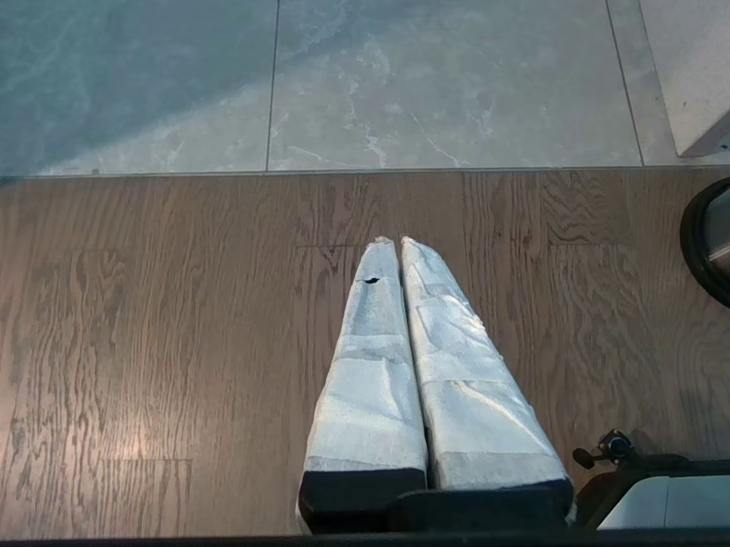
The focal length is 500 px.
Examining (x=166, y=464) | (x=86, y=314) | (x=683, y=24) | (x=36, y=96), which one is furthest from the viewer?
(x=36, y=96)

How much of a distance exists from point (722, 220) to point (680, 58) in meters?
0.295

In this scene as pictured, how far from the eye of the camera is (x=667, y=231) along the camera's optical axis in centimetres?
77.5

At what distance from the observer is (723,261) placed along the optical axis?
71.0 cm

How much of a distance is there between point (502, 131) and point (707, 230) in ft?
1.124

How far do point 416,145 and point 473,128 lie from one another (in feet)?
0.339

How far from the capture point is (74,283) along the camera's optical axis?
0.748 m

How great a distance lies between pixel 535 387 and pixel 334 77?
24.37 inches

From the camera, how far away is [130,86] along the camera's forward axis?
0.880 meters

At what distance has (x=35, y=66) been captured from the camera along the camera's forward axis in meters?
0.895

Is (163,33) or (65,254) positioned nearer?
(65,254)

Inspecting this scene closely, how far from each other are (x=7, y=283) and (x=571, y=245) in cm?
87.6

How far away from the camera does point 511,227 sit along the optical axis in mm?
779

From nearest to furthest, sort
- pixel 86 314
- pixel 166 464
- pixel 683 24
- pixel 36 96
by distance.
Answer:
pixel 166 464
pixel 86 314
pixel 683 24
pixel 36 96

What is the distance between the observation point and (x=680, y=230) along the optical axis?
76.7cm

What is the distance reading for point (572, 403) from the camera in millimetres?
688

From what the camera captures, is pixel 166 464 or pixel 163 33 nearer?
pixel 166 464

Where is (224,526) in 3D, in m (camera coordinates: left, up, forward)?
(0.184, -0.333, 0.636)

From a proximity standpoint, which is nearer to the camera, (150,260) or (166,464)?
(166,464)

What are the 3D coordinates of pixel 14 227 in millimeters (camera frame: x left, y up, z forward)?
(566, 74, 779)

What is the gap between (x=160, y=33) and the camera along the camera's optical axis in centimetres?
92.4

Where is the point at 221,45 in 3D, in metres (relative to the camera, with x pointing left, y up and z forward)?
(0.266, 0.424, 0.913)

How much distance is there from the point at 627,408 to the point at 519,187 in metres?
0.366
